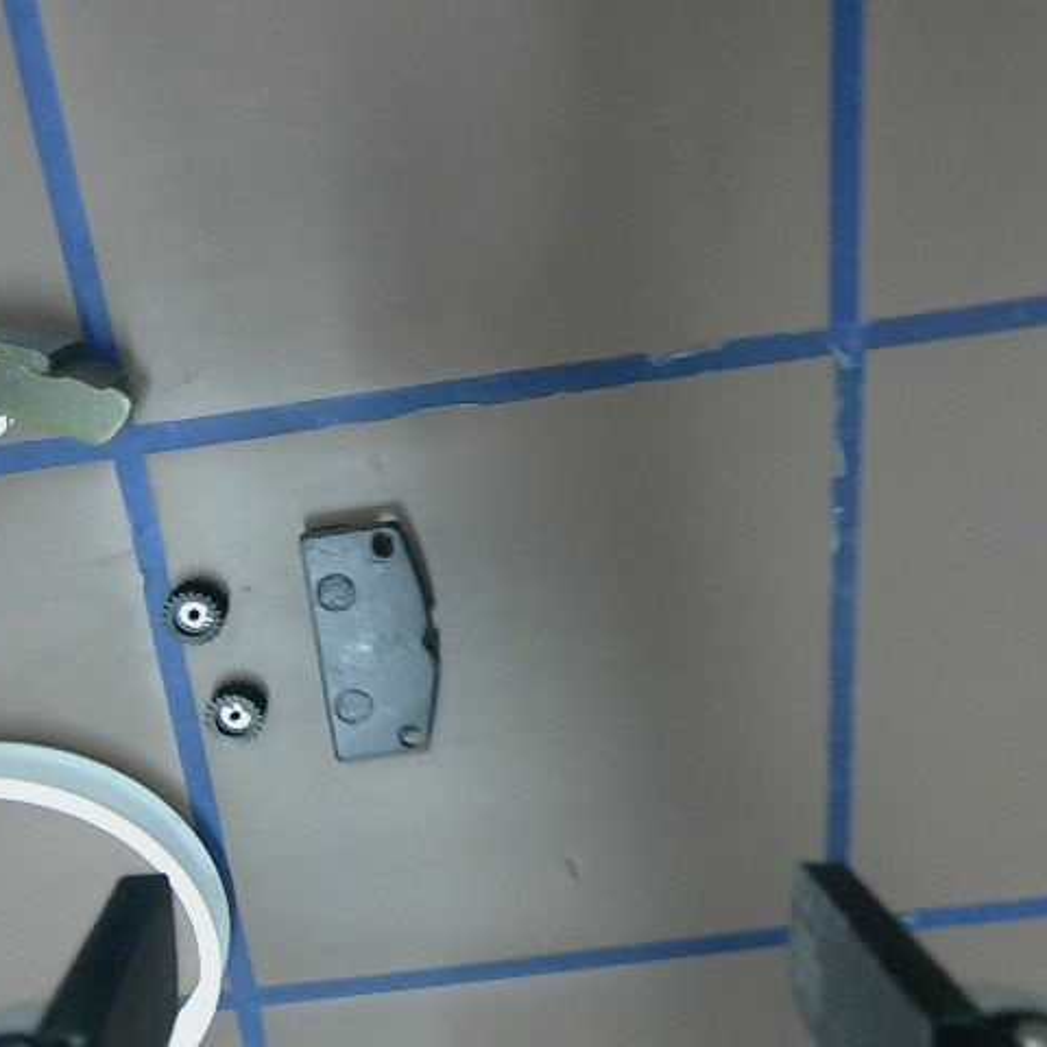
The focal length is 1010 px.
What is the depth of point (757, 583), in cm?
35.6
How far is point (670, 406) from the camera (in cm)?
33.6
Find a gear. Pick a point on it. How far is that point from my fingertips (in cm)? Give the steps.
Where the fingertips would meet: pixel (474, 890), depth ≈ 16.0 cm
Gear: pixel (195, 611), depth ≈ 35.6 cm
Ahead = object depth − fingertip depth = 35.6 − 16.0 = 19.6 cm
Right of the fingertips ≈ -8.3 cm
Down from the fingertips ≈ -2.8 cm
Straight-line distance = √(ahead² + right² + down²) = √(19.6² + (-8.3)² + (-2.8)²) = 21.5 cm
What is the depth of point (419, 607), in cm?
35.0
